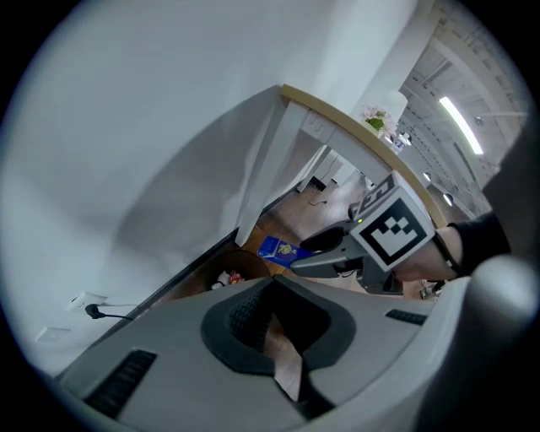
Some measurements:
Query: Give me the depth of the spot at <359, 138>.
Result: roughly 0.189m
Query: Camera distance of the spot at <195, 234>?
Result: roughly 0.379m
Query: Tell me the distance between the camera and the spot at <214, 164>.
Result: roughly 0.252m
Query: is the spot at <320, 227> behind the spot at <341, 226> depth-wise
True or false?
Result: true
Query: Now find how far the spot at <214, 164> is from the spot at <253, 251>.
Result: roughly 0.617m
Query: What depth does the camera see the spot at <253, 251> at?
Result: roughly 0.766m
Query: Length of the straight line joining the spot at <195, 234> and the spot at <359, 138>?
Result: roughly 0.504m
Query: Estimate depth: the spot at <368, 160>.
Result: roughly 0.209m
